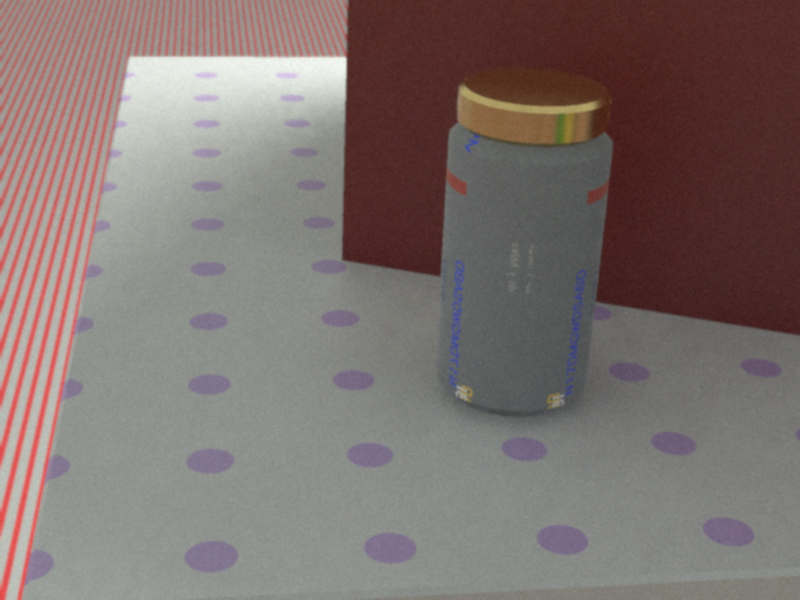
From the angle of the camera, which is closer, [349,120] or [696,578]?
[696,578]

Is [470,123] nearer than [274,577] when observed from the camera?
No

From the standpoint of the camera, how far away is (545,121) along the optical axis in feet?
1.53

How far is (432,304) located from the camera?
61.2cm

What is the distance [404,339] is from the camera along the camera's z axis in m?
0.58

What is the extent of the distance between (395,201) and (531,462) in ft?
0.61

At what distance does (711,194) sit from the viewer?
58.4 cm

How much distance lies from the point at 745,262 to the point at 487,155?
0.17 meters

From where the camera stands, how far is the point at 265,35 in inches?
143.67

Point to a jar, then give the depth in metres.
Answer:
(522,239), 0.481 metres

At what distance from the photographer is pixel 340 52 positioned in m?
3.51

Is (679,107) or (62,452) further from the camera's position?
(679,107)

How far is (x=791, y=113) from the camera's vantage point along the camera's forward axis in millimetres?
559

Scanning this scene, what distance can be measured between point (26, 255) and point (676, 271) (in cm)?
176.6

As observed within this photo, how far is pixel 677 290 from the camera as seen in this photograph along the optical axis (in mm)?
606

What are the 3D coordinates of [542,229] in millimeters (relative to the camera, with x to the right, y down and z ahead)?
(52, -26, 480)

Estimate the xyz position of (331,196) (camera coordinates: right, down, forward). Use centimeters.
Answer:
(-3.8, -5.8, 73.6)

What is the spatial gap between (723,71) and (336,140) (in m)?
0.32
